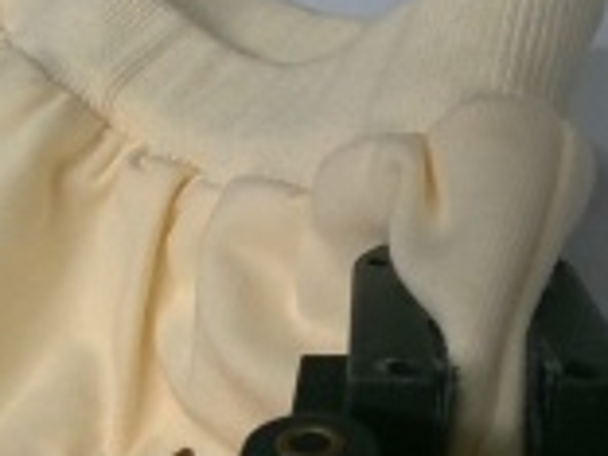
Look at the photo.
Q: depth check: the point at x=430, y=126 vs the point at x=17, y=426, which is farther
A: the point at x=17, y=426
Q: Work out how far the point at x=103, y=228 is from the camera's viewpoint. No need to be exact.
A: 17cm
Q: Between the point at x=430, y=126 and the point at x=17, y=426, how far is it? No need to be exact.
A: 12cm
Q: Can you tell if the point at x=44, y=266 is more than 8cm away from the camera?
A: yes
